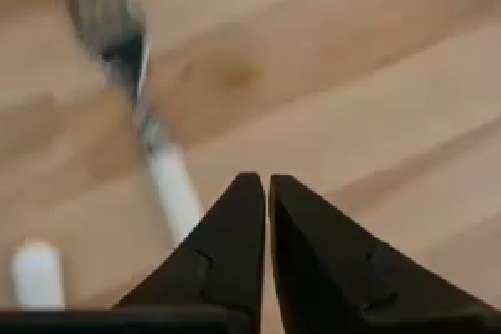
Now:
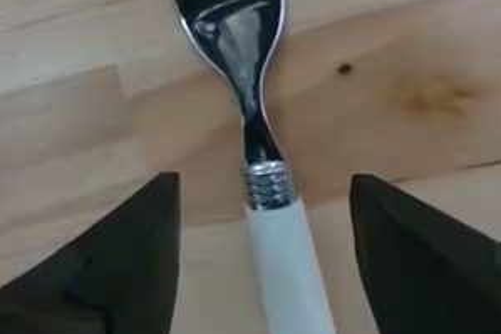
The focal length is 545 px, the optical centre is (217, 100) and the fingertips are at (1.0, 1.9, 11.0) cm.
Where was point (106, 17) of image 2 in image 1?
[37, 62]
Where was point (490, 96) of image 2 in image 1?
[264, 73]
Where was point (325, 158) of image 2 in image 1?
[184, 123]
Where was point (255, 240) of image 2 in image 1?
[154, 179]
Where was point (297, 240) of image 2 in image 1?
[178, 173]
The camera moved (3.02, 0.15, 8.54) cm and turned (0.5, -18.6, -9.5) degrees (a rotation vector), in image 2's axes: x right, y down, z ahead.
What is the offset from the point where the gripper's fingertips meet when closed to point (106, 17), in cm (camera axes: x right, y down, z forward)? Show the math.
Match in image 1: (37, 62)
Lens distortion: small
Without the rotation = (37, 62) rotated by (-0.5, 18.6, 9.5) degrees = (227, 55)
Shift in x = 227 - 106 = 121 px
Pixels from centre = 227 - 217 = 10 px
Depth = (focal length * move right - pixels from centre * move ahead) / shift = (545 * 3.02 - 10 * 8.54) / 121 = (1645.9 - 85.4) / 121 = 1560.5 / 121 = 12.9 cm
Right of the camera = (x - centre x) * depth / focal length = (106 - 217) * 12.9 / 545 = -2.6 cm
Down from the camera = (y - centre y) * depth / focal length = (17 - 100) * 12.9 / 545 = -2.0 cm
From the fingertips = (right, down, depth) - fingertips = (-2.6, -2.0, 12.9) - (1.0, 1.9, 11.0) = (-3.6, -3.9, 1.9) cm
Between the fingers? no
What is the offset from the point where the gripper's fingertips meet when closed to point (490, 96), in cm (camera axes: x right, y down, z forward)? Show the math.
Match in image 1: (264, 73)
Lens distortion: small, but the parallax is too slight for a reliable depth
Estimated depth ~ 11.8 cm
Right of the camera = (x - centre x) * depth / focal length = (490 - 217) * 11.8 / 545 = 5.9 cm
Down from the camera = (y - centre y) * depth / focal length = (96 - 100) * 11.8 / 545 = -0.1 cm
From the fingertips = (right, down, depth) - fingertips = (5.9, -0.1, 11.8) - (1.0, 1.9, 11.0) = (4.9, -2.0, 0.8) cm
Between the fingers? maybe
